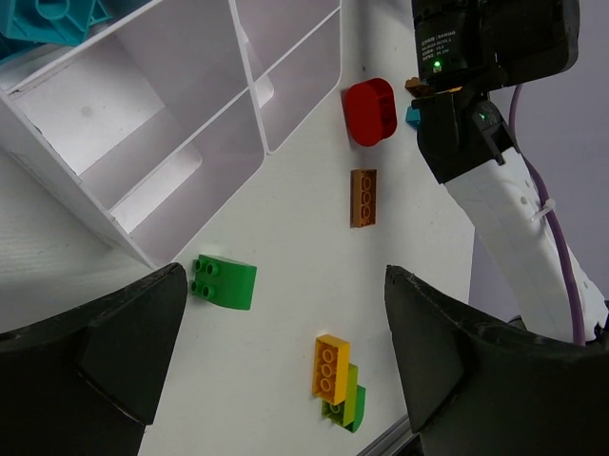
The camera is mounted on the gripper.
- Trading the positions of the blue plastic brick at (34, 21) and the brown lego at (363, 178), which of them, the brown lego at (363, 178) or the blue plastic brick at (34, 21), moves to the left?
- the brown lego
- In image coordinates where y increases downward, which object has the smaller y value: the blue plastic brick at (34, 21) or the brown lego at (363, 178)?
- the blue plastic brick
- Is it untrue that the brown lego at (363, 178) is not left of the blue plastic brick at (34, 21)?
- no
